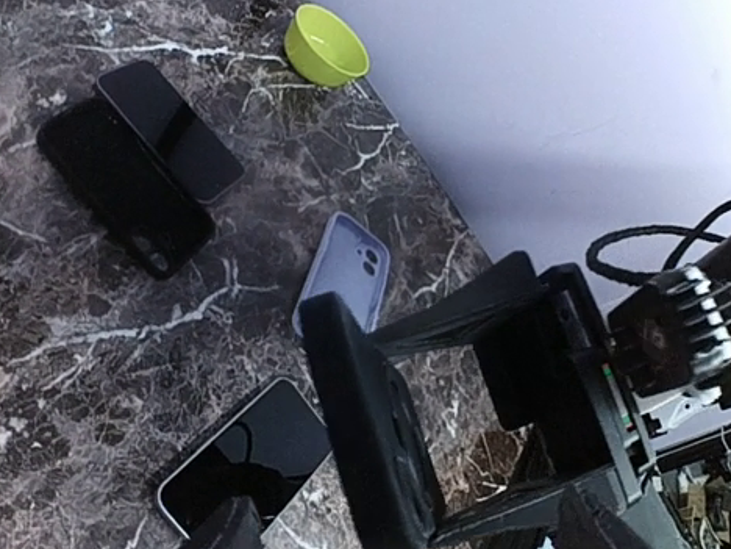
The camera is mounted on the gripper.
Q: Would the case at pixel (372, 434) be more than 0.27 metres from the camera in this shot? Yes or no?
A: No
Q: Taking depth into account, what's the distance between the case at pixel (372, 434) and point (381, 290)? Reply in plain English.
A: Point (381, 290) lies at a distance from the case at pixel (372, 434) of about 0.403 metres.
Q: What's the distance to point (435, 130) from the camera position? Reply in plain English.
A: The depth at point (435, 130) is 0.777 metres.
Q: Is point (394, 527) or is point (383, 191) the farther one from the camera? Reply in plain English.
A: In terms of distance to the camera, between point (394, 527) and point (383, 191) the larger belongs to point (383, 191).
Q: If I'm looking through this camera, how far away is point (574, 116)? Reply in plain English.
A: The range from the camera to point (574, 116) is 0.665 metres.
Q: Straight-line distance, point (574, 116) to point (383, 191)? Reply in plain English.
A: Measured point to point, point (574, 116) and point (383, 191) are 0.289 metres apart.
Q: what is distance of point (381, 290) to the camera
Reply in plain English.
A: In camera coordinates, point (381, 290) has a depth of 0.526 metres.
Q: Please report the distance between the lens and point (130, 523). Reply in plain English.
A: The depth of point (130, 523) is 0.277 metres.
